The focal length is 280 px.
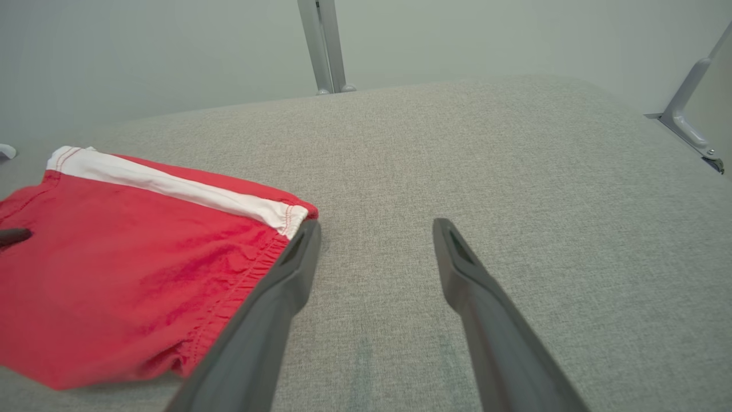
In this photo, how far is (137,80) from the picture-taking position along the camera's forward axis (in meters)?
0.620

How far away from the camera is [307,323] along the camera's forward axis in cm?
16.7

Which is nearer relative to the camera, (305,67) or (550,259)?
(550,259)

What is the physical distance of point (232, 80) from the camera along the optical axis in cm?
63.8

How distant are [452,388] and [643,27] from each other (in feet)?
2.831

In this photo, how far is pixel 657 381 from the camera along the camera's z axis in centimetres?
13.3

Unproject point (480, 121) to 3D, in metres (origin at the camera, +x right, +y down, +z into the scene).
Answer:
(0.120, -0.087, 0.293)

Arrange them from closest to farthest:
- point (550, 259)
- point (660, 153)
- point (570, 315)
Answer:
point (570, 315) → point (550, 259) → point (660, 153)

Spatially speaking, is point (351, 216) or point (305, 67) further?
point (305, 67)

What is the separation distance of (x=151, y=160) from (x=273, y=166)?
0.146 m

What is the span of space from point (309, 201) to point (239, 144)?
12.7cm

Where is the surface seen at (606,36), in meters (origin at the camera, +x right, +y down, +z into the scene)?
(0.534, -0.374, 0.598)

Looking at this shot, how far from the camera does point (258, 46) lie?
591 millimetres

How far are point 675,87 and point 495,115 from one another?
2.550 feet

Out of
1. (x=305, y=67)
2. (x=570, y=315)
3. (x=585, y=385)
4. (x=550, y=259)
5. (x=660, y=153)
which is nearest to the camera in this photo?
(x=585, y=385)

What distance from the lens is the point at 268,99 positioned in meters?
0.672

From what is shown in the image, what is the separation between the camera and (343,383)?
0.147 metres

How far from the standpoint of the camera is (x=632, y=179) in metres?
0.222

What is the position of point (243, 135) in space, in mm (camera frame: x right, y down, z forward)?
(-135, -78, 313)

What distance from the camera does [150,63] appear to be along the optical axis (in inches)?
23.46

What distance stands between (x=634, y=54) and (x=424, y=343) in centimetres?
86.4

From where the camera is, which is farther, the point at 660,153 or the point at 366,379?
the point at 660,153

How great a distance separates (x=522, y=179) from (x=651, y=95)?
0.805 meters
